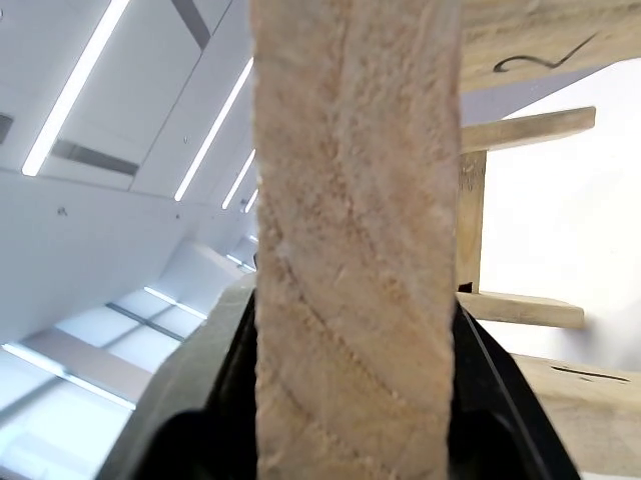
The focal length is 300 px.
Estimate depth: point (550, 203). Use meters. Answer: ~0.360 m
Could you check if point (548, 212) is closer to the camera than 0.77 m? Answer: yes
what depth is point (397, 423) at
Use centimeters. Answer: ~5.7 cm
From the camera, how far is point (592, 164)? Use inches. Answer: ~13.0 in
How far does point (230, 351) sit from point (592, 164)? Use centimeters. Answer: ~42.2 cm
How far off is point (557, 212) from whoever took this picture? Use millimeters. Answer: ~343 mm
